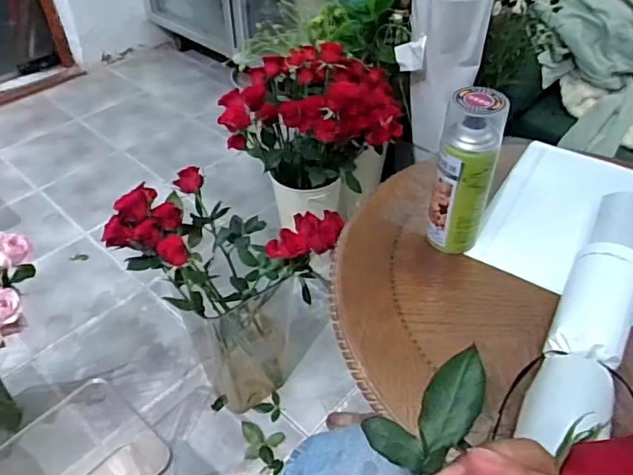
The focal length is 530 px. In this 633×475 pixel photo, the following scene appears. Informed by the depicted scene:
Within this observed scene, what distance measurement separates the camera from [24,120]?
6.798ft

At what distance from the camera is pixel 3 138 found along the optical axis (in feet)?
6.479

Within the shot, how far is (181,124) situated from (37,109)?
616mm

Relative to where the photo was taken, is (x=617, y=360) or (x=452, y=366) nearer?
(x=452, y=366)

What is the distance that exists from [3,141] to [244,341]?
4.674 ft

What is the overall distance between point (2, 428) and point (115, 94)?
1.502 m

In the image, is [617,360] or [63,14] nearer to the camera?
[617,360]

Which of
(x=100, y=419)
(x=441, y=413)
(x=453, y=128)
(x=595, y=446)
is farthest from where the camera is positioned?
(x=100, y=419)

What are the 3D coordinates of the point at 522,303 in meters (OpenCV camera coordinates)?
(0.238, 0.076, 0.611)

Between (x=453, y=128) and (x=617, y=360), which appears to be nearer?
(x=617, y=360)

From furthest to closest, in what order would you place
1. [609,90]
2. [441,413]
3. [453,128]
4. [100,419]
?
[609,90], [100,419], [453,128], [441,413]

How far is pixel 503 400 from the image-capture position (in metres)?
0.513

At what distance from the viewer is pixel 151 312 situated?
4.466ft

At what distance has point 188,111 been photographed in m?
2.076

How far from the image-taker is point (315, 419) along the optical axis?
112.0cm

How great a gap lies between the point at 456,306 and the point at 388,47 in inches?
32.89

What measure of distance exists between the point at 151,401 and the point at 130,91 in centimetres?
147.2

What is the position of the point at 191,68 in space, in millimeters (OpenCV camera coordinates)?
(-553, -749, 2332)

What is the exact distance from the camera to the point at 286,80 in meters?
1.295

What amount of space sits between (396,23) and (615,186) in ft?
2.276

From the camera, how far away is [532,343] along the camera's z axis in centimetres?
57.2

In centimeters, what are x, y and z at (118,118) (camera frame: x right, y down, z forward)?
(-77.4, -46.5, 207.3)

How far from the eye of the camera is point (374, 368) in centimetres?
55.7
